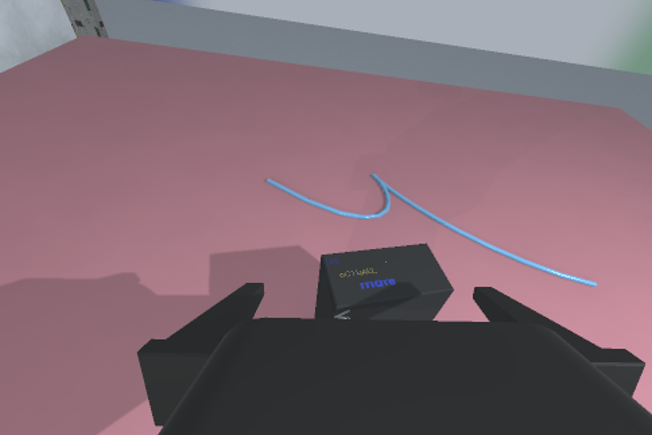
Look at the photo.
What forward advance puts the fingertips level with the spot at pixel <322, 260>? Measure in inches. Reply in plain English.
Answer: Counting only the direction the gripper points, the spot at pixel <322, 260> is ahead of the jaw tips by 1.2 in.
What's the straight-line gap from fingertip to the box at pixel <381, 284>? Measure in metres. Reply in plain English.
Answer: The Euclidean distance from the gripper fingertips to the box at pixel <381, 284> is 0.024 m.
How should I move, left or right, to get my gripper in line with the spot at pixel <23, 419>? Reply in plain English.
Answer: To reach the spot at pixel <23, 419>, the hand has to go left.
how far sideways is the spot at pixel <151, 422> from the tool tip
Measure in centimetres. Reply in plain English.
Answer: For the fingers to line up with the spot at pixel <151, 422>, the hand should shift 11.7 cm left.
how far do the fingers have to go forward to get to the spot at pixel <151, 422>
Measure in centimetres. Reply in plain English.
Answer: The along-axis distance from the fingertips to the spot at pixel <151, 422> works out to 1.6 cm.
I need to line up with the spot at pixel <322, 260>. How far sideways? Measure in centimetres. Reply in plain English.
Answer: Lining my fingers up with the spot at pixel <322, 260> takes a sideways move of 2.1 cm left.
